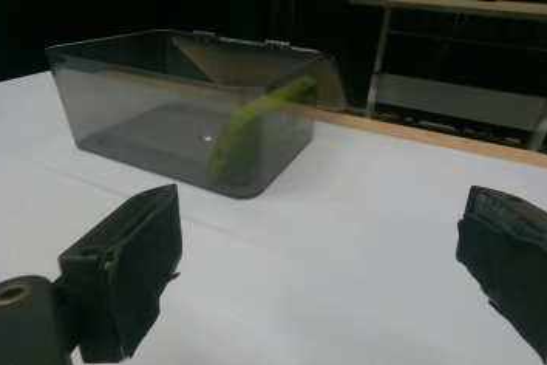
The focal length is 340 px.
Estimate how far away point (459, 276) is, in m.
0.230
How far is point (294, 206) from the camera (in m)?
0.287
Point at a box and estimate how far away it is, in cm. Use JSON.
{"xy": [186, 104], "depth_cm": 26.4}
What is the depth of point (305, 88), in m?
0.325
